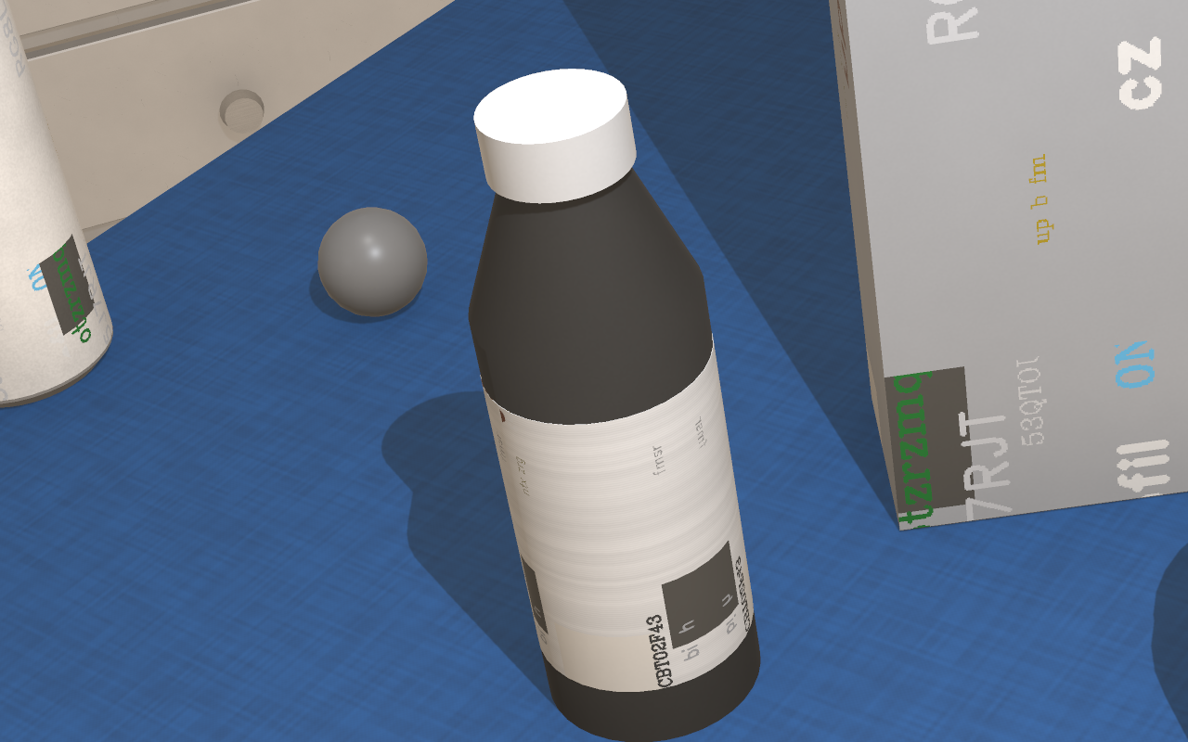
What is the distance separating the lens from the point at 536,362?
46.0 centimetres

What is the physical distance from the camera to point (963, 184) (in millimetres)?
507

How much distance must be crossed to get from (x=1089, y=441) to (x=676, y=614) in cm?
11.6

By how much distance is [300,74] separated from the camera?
147.8 cm

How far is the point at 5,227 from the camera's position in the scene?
0.636 metres

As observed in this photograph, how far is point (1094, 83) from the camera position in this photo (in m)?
0.494

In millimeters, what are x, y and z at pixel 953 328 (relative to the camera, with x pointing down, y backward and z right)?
(-10, -528, 81)

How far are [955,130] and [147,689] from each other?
229mm

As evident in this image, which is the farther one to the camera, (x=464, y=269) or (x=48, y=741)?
(x=464, y=269)

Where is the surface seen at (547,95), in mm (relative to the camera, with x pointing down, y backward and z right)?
(-54, -457, -9)

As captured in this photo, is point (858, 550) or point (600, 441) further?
point (858, 550)

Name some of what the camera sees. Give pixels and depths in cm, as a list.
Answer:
- ball (372, 262): 65.7 cm

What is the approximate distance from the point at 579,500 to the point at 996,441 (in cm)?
11.9

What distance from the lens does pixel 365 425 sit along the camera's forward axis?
633 millimetres

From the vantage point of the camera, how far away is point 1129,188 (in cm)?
50.9

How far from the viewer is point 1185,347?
53.2cm

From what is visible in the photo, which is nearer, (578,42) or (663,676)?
(663,676)

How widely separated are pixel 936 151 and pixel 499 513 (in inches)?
6.12
